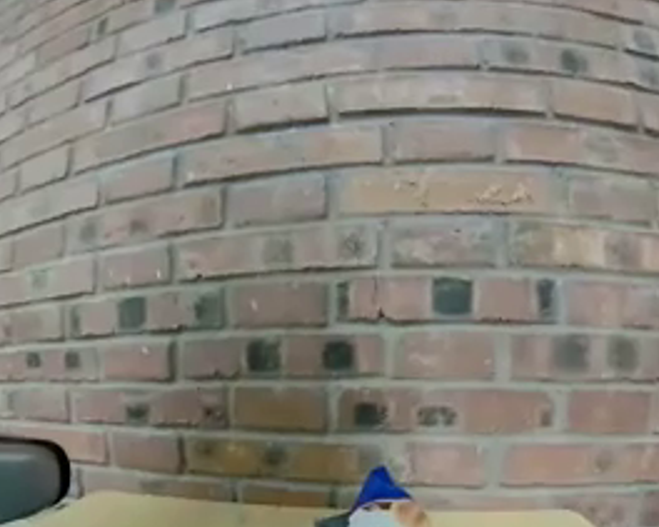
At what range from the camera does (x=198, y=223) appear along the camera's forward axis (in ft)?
1.465

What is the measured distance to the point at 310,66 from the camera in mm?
466

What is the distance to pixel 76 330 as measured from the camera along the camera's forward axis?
0.449m

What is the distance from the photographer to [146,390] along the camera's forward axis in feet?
1.372

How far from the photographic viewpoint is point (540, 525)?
292 mm

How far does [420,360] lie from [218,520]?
0.282 m

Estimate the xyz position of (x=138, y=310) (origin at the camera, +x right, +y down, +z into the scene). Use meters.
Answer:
(-0.237, 0.049, 0.439)

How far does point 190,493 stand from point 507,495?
0.382 metres

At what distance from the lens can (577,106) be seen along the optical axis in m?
0.414

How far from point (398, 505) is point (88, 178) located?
0.550 meters

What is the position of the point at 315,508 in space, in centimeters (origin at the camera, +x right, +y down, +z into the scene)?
(-1.3, 27.0, 35.9)

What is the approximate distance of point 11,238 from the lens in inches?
19.65

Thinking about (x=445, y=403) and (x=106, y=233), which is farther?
(x=106, y=233)

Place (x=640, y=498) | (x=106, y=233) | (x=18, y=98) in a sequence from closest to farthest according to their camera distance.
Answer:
(x=640, y=498) < (x=106, y=233) < (x=18, y=98)

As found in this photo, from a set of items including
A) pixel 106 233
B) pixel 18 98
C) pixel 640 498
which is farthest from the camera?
pixel 18 98

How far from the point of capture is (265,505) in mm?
369

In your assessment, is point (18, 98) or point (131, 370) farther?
point (18, 98)

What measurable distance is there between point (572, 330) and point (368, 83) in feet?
1.159

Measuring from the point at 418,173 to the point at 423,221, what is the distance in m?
0.053

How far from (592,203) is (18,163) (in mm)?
792

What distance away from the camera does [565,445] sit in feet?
1.117

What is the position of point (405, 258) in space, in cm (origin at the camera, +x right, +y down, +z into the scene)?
(8.0, -0.7, 40.4)

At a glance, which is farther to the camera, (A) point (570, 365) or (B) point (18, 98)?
(B) point (18, 98)
